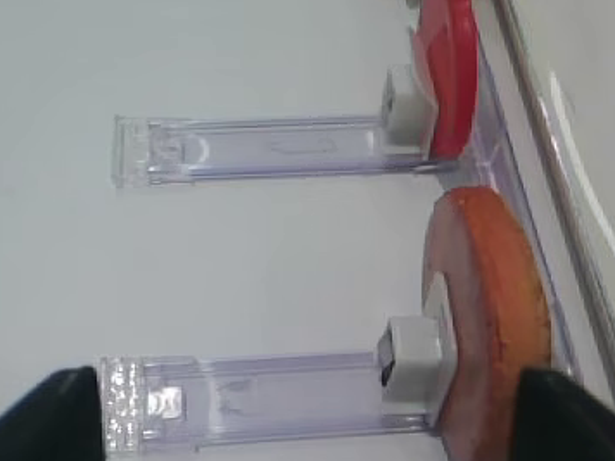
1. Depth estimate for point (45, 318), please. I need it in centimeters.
~35.3cm
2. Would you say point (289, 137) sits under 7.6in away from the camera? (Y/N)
N
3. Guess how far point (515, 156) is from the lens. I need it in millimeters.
~406mm
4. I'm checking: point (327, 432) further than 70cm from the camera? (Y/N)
N
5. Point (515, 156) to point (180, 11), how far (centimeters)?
~19.5cm
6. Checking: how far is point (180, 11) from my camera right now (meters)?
~0.455m
